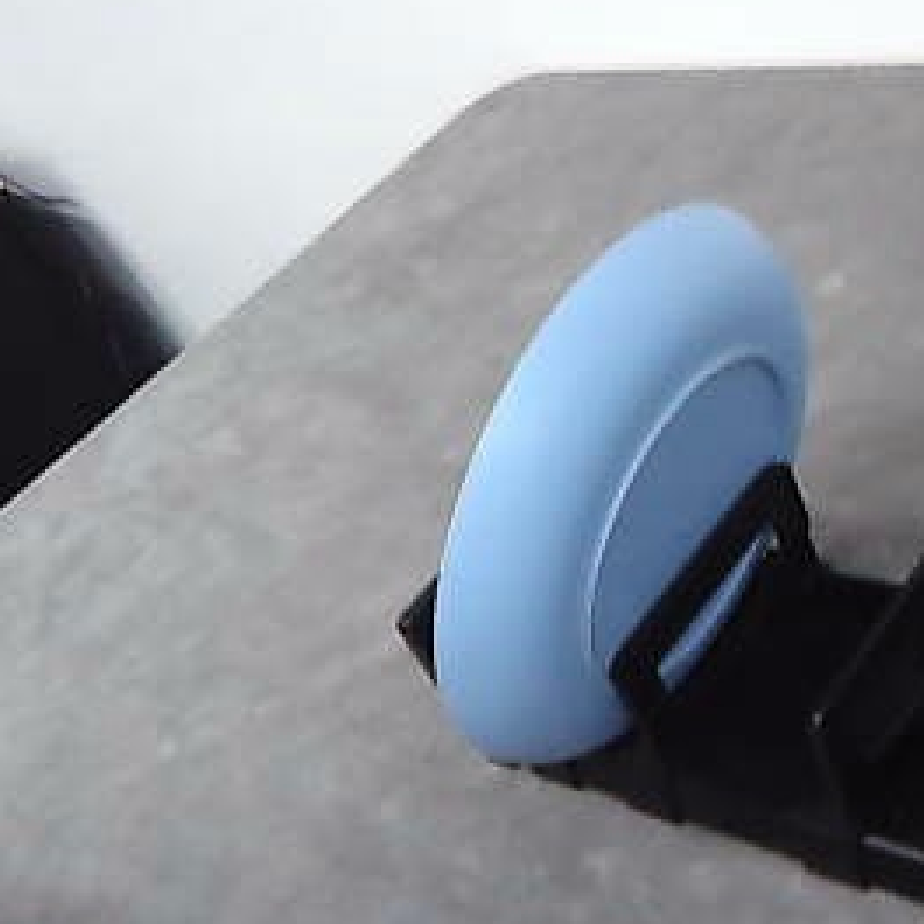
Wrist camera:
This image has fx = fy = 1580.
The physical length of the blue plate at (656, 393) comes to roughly 18 cm.
